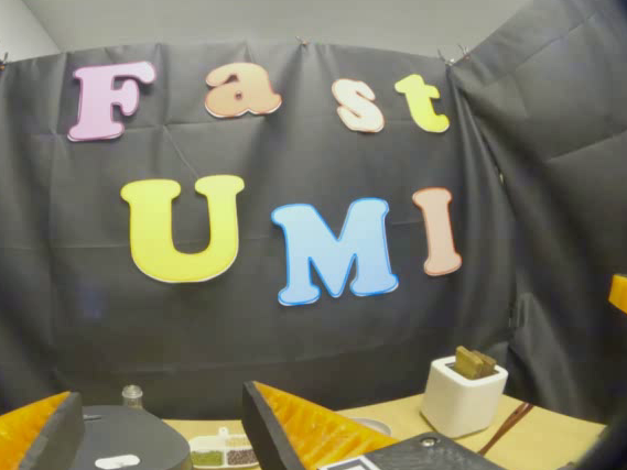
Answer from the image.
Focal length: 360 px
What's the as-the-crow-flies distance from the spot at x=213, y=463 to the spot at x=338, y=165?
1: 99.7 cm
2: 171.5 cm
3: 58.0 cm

1

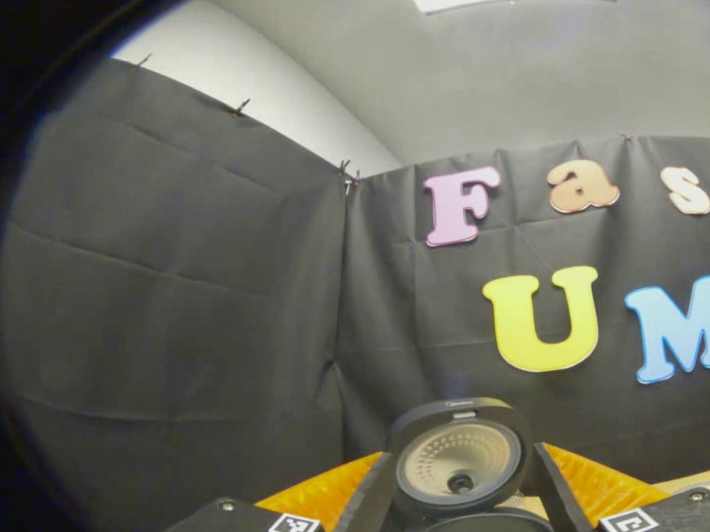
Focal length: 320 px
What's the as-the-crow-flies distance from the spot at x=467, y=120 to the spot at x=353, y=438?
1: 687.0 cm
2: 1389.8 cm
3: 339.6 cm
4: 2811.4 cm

3

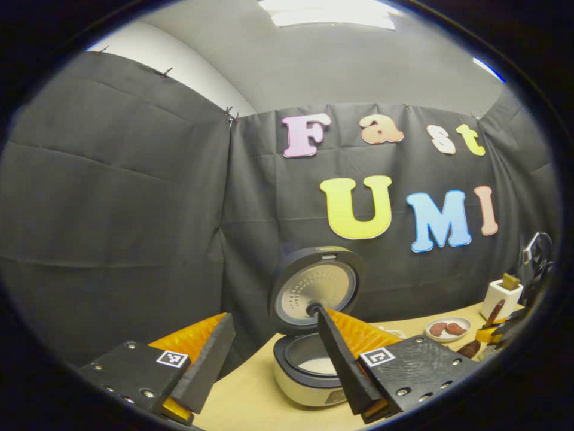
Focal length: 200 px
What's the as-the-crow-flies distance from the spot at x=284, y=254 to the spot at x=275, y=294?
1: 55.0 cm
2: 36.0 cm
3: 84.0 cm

1

